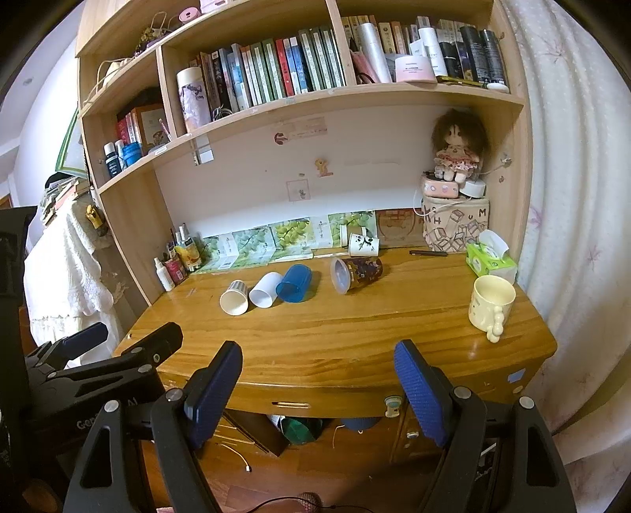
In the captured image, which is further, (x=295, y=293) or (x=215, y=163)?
(x=215, y=163)

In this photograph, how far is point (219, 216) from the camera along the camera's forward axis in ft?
2.684

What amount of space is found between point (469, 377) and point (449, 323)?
128 mm

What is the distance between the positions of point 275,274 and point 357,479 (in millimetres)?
863

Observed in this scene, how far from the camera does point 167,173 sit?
72.8cm

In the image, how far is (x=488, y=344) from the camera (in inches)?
14.35

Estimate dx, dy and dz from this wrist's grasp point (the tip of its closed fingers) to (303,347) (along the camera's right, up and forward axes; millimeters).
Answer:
(-32, -99, 336)

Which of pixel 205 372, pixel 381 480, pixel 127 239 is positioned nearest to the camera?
pixel 205 372

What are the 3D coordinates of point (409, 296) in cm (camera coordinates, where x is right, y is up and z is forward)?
(20.6, -4.1, 52.8)

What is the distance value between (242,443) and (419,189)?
1.096 meters

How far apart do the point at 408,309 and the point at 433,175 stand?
1.390 feet

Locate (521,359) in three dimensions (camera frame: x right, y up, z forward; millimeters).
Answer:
(373, -149, 313)

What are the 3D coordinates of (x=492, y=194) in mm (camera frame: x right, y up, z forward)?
(483, 234, 523)

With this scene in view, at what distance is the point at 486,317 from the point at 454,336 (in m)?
0.072

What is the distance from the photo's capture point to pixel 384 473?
28.22 inches

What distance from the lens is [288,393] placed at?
0.413m

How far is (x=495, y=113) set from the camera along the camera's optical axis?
1.243ft

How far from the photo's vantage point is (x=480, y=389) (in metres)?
0.368

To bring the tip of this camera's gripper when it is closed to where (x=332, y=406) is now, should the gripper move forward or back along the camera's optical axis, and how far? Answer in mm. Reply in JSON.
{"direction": "forward", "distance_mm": 306}

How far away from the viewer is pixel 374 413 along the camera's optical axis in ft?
1.470

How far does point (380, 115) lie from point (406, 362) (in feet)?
2.333

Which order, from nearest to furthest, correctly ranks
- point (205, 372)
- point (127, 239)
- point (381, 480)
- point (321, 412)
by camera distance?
point (205, 372) < point (321, 412) < point (127, 239) < point (381, 480)

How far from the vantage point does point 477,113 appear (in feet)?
1.499

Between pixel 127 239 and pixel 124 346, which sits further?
pixel 127 239

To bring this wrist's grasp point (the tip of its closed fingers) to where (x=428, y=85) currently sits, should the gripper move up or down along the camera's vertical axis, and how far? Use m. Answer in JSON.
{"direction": "up", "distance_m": 0.382}

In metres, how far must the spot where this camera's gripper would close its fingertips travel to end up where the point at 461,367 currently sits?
0.346

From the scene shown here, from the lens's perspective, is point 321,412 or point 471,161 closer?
point 321,412
